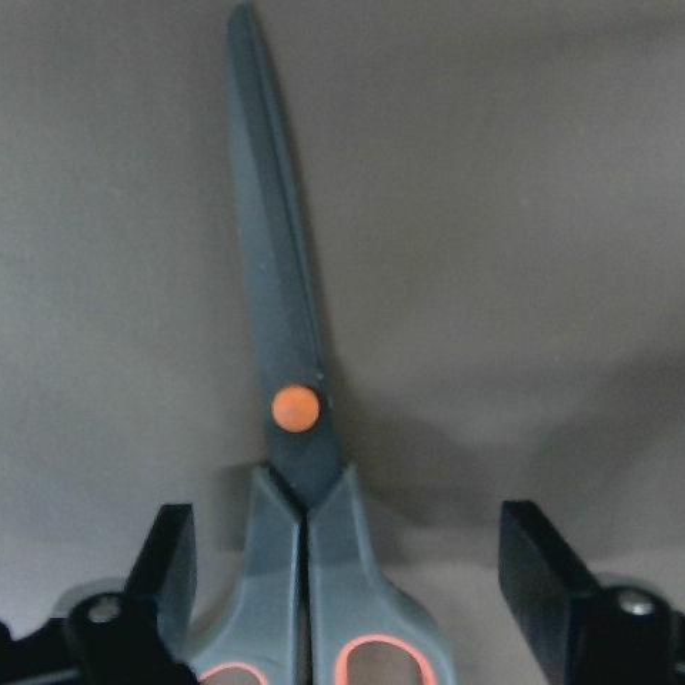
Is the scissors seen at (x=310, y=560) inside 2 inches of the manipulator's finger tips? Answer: Yes.
